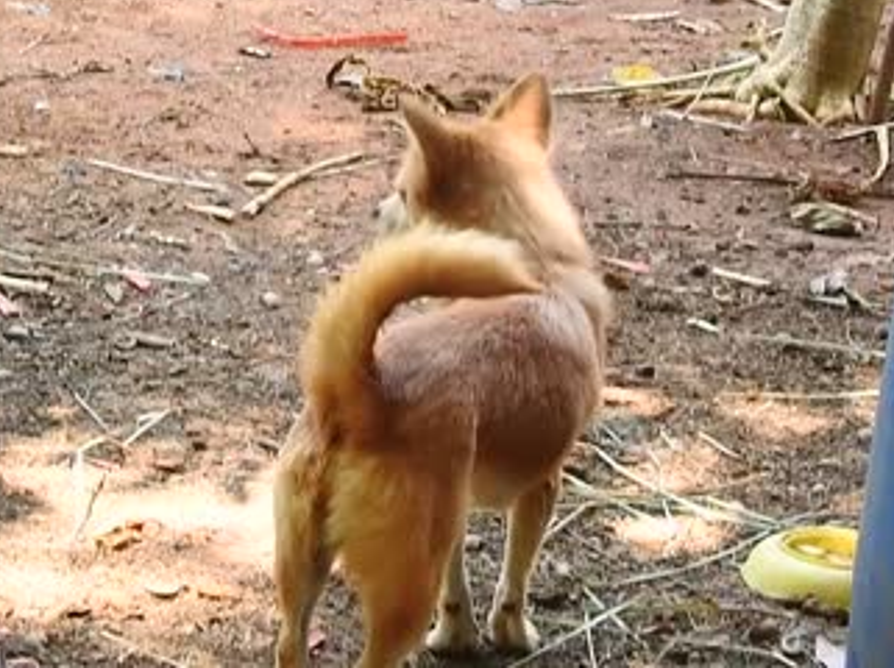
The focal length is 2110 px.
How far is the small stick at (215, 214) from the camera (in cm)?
660.0
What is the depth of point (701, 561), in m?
4.363
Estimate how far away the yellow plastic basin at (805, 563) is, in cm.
423.8
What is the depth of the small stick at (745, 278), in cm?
609.0
